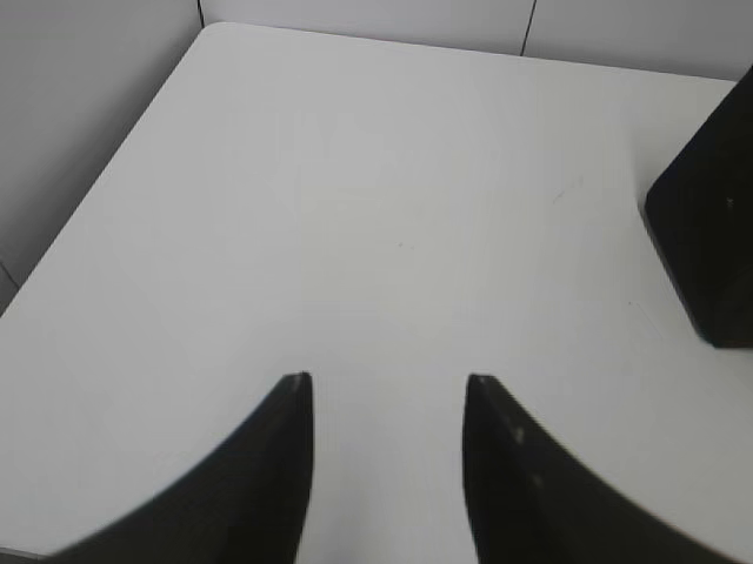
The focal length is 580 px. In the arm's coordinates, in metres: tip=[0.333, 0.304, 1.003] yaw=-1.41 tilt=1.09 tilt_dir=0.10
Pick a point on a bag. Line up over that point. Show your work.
Bag: at (712, 225)
Going straight down, the gripper lands: below the picture
Error right in the picture ≈ 0.249 m
Error up in the picture ≈ 0.239 m
Picture right, in the arm's axes = (cos(yaw), sin(yaw)) = (cos(-1.41), sin(-1.41)) = (0.160, -0.987)
Picture up, in the arm's axes = (-sin(yaw), cos(yaw)) = (0.987, 0.160)
Move = error right × picture right + error up × picture up = 0.249 × (0.160, -0.987) + 0.239 × (0.987, 0.160) = (0.276, -0.208) m
New position = tip + move = (0.333, 0.304) + (0.276, -0.208) = (0.609, 0.096) m
Distance to move = √(0.276² + (-0.208)²) = 0.346 m
Lined up before moving (within 0.02 m)? 0.346 ≥ 0.02, so no
